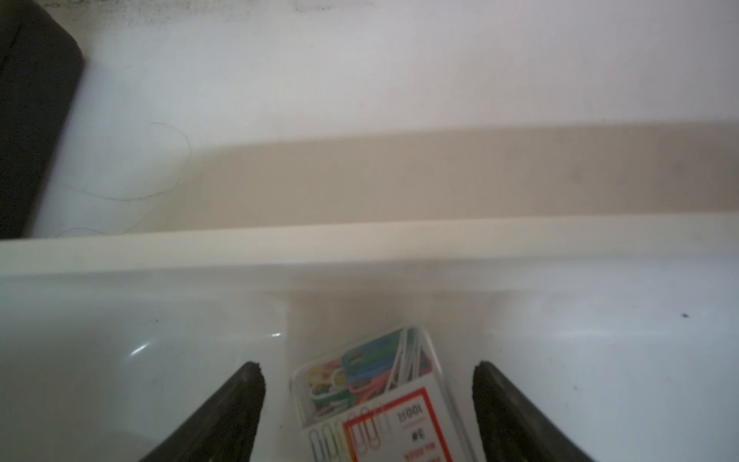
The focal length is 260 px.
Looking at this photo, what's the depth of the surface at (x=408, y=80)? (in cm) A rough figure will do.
Depth: 15 cm.

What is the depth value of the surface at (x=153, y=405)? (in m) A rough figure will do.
The depth is 0.11 m.

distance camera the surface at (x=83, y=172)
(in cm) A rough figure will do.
14 cm or so.

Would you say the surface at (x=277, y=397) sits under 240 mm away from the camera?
yes

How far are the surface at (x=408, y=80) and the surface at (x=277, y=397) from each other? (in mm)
approx 163 mm

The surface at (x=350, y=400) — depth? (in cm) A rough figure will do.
Depth: 11 cm.

